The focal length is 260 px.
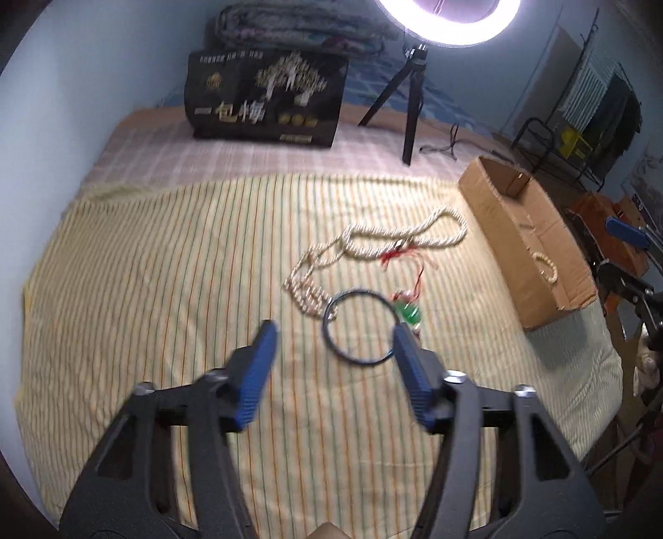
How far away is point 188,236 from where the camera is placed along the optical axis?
232 millimetres

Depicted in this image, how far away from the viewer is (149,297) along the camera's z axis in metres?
0.19

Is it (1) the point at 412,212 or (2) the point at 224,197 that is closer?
(2) the point at 224,197

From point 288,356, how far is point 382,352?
0.261 feet

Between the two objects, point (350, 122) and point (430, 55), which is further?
point (430, 55)

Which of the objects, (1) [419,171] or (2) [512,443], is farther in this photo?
(1) [419,171]

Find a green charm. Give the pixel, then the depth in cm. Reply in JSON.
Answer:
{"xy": [408, 312], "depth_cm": 23.2}

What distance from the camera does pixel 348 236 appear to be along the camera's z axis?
0.27 metres

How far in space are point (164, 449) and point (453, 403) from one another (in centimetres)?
9.0

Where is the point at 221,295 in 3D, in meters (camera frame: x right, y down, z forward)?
(-0.097, 0.030, 0.208)

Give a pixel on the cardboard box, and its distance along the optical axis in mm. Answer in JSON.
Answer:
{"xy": [493, 219], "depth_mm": 290}

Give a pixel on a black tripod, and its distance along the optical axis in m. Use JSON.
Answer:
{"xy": [413, 107], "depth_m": 0.338}

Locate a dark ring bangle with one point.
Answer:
[358,327]

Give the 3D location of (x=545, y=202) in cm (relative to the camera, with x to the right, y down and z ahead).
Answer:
(38.4, -10.6, 33.0)

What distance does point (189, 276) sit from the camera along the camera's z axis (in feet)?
0.69

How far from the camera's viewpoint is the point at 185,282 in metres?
0.21

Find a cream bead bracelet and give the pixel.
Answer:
(546, 267)

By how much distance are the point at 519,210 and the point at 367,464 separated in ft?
1.53

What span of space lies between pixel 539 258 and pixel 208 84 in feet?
1.89

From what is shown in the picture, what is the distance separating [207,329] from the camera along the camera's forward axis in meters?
0.19

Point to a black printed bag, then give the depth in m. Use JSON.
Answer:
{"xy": [264, 99], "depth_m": 0.298}

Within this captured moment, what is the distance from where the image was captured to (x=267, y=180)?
0.976ft

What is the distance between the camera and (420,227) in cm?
29.4
